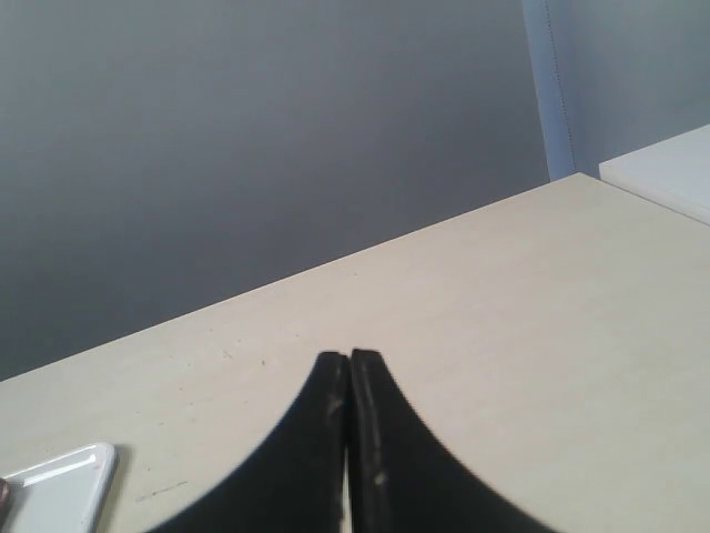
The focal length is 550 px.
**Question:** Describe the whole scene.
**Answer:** A light beige table surface stretches across the view, with a few small dark marks on its left side and a plain grey panel behind it. A pale, shallow tray-like object is cut off at the lower left, and a flat white surface shows at the right edge. Two dark gripper fingers point up from the bottom centre.

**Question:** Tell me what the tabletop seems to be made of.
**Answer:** It looks like pale wood or a wood-effect laminate.

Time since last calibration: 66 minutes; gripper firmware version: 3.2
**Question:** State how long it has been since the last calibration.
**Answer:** 66 minutes

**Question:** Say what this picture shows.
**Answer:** A mostly empty pale tabletop in front of a grey panel, with dark gripper fingers reaching in from the bottom.

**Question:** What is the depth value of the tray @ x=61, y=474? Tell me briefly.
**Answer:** 0.474 m or so.

